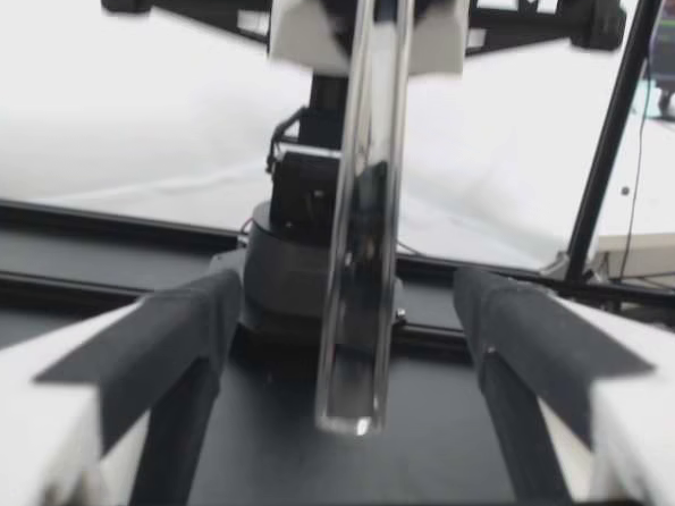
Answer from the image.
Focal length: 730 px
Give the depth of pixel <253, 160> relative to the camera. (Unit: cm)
91.4cm

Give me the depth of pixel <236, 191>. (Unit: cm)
92.6cm

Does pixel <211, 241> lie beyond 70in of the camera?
no

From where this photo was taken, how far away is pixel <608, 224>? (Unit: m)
0.993m

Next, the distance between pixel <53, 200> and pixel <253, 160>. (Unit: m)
0.259m

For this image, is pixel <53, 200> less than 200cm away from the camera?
yes

